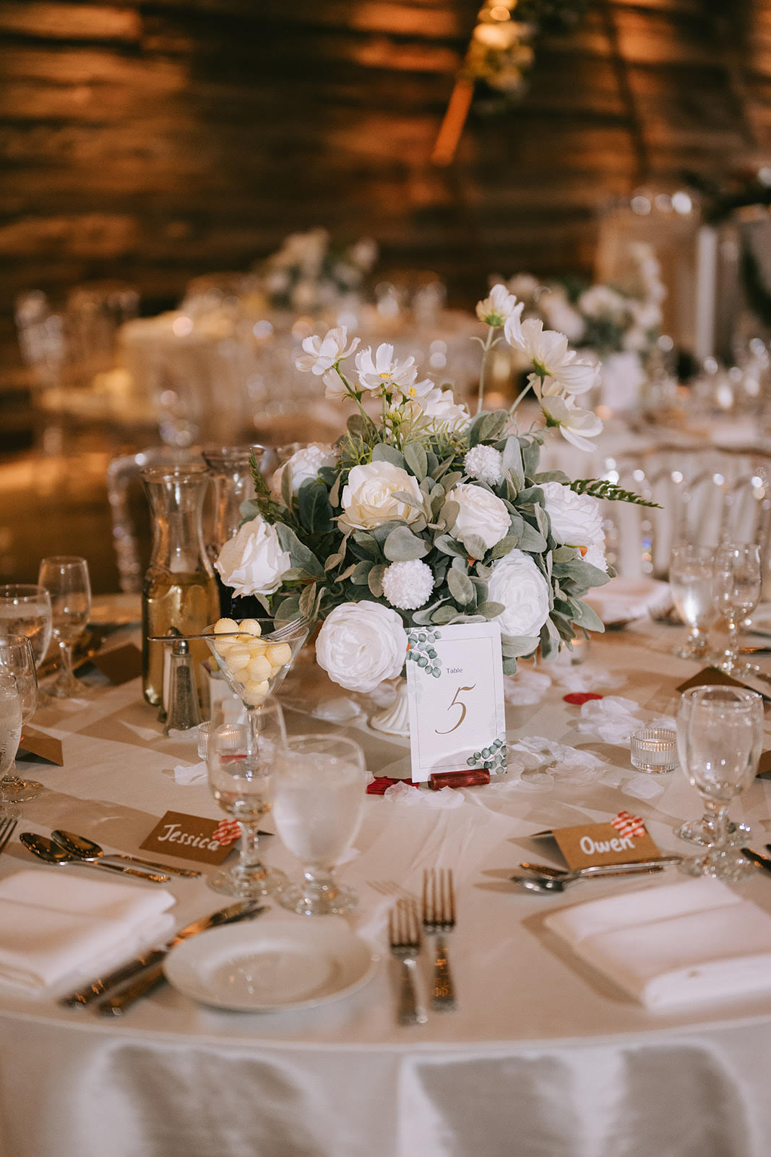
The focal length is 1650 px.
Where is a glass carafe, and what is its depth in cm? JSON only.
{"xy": [175, 570], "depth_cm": 176.3}
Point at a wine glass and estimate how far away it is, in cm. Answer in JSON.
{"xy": [722, 767], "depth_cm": 141.4}
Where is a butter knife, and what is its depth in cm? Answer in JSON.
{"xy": [156, 954], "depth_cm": 131.3}
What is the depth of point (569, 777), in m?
1.615
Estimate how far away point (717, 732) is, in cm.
140.2
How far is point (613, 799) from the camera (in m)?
1.568
